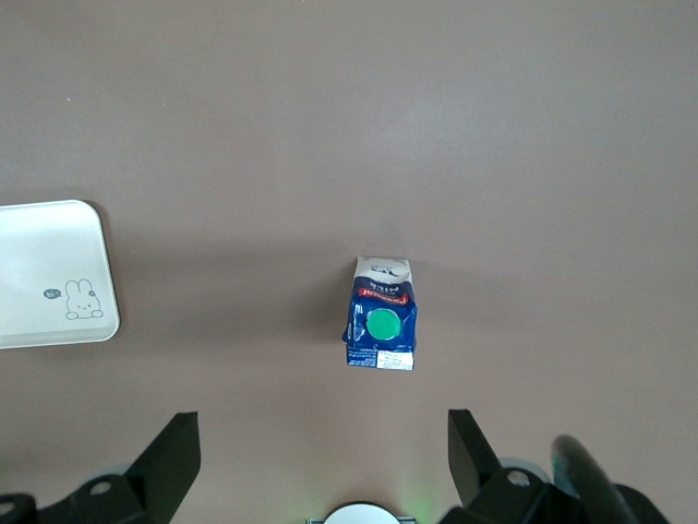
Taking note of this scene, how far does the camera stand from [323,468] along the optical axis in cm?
70.3

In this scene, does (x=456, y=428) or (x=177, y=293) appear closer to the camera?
(x=456, y=428)

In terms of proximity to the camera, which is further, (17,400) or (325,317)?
(17,400)

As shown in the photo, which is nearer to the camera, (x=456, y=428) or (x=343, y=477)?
(x=456, y=428)

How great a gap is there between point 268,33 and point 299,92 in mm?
87

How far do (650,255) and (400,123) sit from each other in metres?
0.415

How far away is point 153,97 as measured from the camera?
59.3 cm

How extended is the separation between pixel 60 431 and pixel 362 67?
2.494 ft

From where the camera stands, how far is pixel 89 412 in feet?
2.282

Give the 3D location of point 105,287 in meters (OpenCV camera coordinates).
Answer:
(-0.379, 0.037, 0.645)

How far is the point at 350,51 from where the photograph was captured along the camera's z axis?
0.573 m

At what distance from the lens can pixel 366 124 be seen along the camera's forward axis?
23.30 inches

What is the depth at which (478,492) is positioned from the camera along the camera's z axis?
110mm

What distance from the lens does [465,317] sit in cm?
64.2

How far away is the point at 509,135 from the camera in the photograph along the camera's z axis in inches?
23.17

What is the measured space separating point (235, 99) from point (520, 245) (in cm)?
46.0

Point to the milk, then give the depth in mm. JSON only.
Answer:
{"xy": [380, 316], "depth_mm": 433}

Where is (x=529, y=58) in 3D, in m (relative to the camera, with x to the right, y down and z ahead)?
(0.241, -0.278, 0.567)
